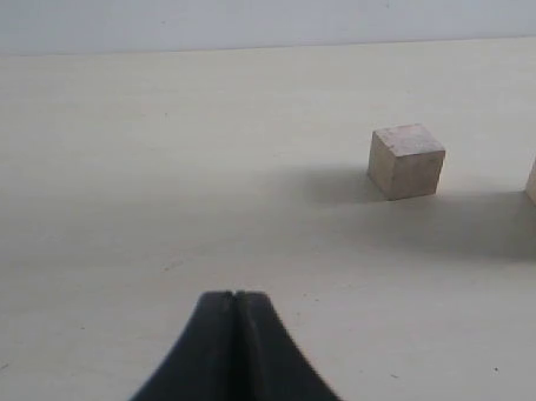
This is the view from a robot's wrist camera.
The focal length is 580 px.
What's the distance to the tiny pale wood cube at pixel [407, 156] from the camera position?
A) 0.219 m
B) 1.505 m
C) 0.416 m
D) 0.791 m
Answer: C
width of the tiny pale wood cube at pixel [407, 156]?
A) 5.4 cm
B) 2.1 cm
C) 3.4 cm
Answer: A
